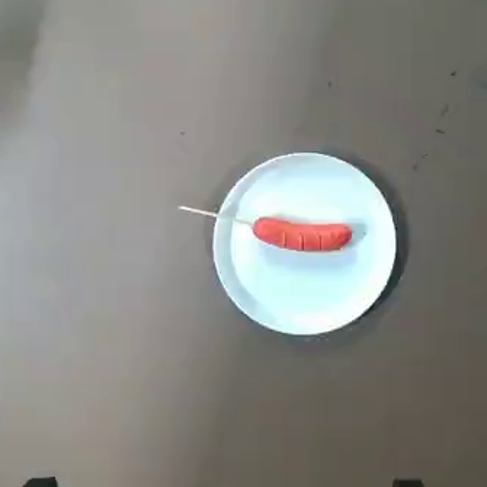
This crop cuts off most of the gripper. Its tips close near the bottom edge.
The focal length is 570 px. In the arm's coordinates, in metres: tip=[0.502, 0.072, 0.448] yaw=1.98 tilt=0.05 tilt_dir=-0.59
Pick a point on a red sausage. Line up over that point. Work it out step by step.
Red sausage: at (303, 237)
Going straight down, the gripper lands at: (273, 278)
Gap right in the image ≈ 0.030 m
Gap up in the image ≈ 0.044 m
Image right, in the arm's axes = (cos(yaw), sin(yaw)) = (cos(1.98), sin(1.98)) = (-0.398, 0.917)
Image up, in the arm's axes = (-sin(yaw), cos(yaw)) = (-0.917, -0.398)
Move = gap right · image right + gap up · image up = 0.030 · (-0.398, 0.917) + 0.044 · (-0.917, -0.398) = (-0.052, 0.010) m
Target = tip + move = (0.502, 0.072) + (-0.052, 0.010) = (0.450, 0.082) m
Length of the move = √((-0.052)² + 0.010²) = 0.053 m
Already lined up (within 0.02 m)? 0.053 ≥ 0.02, so no
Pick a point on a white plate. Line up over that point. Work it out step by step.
White plate: at (303, 301)
Going straight down, the gripper lands at: (273, 278)
Gap right in the image ≈ 0.031 m
Gap up in the image ≈ -0.024 m
Image right, in the arm's axes = (cos(yaw), sin(yaw)) = (cos(1.98), sin(1.98)) = (-0.398, 0.917)
Image up, in the arm's axes = (-sin(yaw), cos(yaw)) = (-0.917, -0.398)
Move = gap right · image right + gap up · image up = 0.031 · (-0.398, 0.917) + (-0.024) · (-0.917, -0.398) = (0.010, 0.038) m
Target = tip + move = (0.502, 0.072) + (0.010, 0.038) = (0.512, 0.110) m
Length of the move = √(0.010² + 0.038²) = 0.039 m
Already lined up (within 0.02 m)? 0.039 ≥ 0.02, so no
